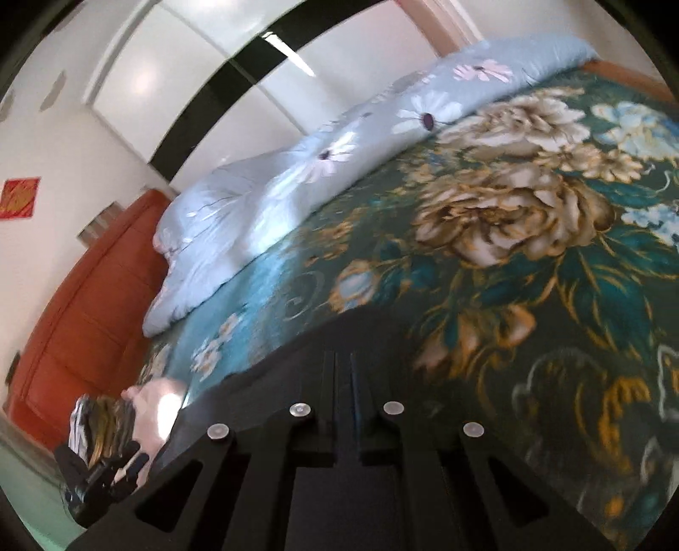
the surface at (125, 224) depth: 112.9 centimetres
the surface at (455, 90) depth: 36.3 centimetres
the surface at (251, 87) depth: 118.3 centimetres
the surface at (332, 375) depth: 10.3 centimetres
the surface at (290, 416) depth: 7.5 centimetres
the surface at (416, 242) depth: 27.0 centimetres
